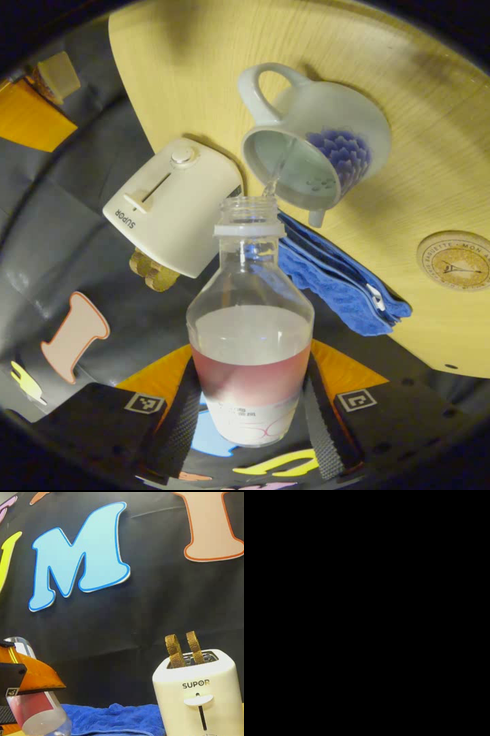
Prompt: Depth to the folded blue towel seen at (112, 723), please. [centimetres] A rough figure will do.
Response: 40 centimeters

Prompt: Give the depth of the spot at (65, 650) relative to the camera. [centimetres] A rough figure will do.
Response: 58 centimeters

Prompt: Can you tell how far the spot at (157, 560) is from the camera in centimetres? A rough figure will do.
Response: 51 centimeters

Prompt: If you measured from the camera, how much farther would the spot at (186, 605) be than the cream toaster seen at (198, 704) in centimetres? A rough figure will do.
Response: 25 centimeters

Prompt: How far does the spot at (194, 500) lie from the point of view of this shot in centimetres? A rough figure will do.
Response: 51 centimeters

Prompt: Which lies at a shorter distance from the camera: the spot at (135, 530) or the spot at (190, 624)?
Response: the spot at (190, 624)

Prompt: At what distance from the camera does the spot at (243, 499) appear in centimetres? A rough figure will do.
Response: 47 centimeters

